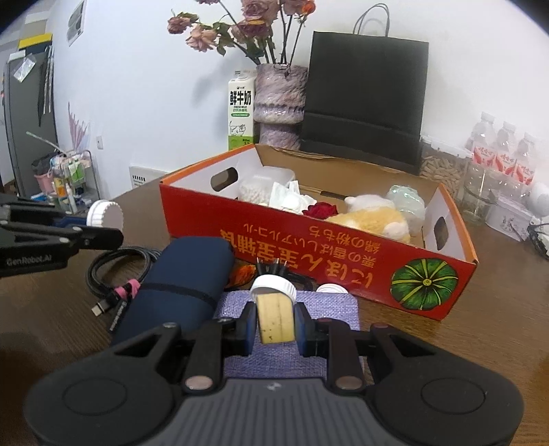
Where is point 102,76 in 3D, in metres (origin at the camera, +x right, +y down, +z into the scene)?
(-0.975, -0.970, 0.939)

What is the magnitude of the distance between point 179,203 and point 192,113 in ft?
2.355

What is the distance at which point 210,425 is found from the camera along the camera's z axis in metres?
0.041

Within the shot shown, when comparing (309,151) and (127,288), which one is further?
(309,151)

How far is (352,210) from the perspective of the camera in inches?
11.53

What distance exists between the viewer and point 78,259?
0.852 ft

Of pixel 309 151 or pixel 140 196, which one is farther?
pixel 309 151

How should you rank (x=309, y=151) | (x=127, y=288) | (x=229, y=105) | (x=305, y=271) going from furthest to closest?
(x=229, y=105) → (x=309, y=151) → (x=305, y=271) → (x=127, y=288)

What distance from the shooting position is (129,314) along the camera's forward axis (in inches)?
6.36

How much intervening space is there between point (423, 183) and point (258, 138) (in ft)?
1.501

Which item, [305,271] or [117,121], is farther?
[117,121]

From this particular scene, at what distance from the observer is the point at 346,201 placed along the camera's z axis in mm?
306

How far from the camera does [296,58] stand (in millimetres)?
535

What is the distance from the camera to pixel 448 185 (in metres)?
0.426

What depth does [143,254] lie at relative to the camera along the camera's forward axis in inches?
10.03

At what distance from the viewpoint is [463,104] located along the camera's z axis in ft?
1.291

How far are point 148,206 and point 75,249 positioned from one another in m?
0.257

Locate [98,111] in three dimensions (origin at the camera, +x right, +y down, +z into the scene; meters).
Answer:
(-1.064, -0.822, 1.095)

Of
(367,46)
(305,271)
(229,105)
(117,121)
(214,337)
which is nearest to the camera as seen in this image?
(214,337)

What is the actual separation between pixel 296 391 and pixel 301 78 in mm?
612

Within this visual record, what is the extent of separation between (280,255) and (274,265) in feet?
0.036

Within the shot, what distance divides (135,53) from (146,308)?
4.013 ft

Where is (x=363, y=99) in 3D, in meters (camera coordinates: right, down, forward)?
(0.180, -0.302, 0.431)
